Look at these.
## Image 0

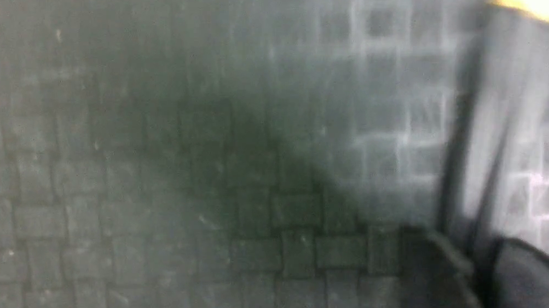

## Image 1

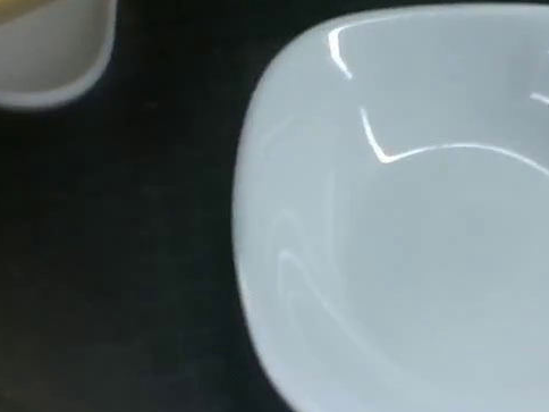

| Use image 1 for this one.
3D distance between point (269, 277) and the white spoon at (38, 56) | 0.096 metres |
